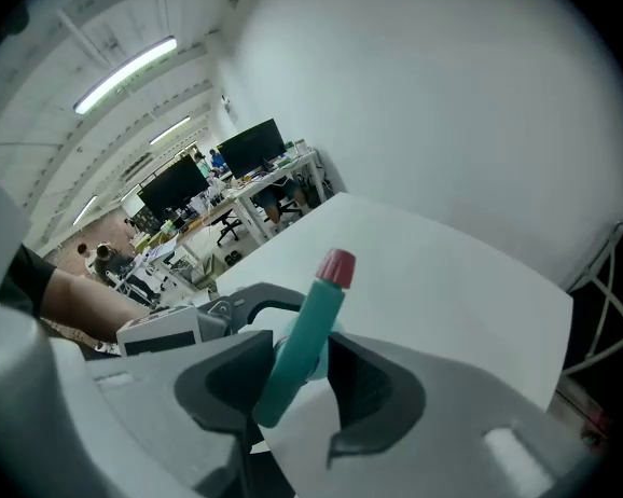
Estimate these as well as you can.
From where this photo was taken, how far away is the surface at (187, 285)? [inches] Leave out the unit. 57.0
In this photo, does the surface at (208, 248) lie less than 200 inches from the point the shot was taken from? yes
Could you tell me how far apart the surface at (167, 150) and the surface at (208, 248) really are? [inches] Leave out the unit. 169.3
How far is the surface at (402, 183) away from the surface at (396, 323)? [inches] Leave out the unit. 47.4
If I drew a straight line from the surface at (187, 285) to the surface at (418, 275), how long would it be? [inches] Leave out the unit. 77.3
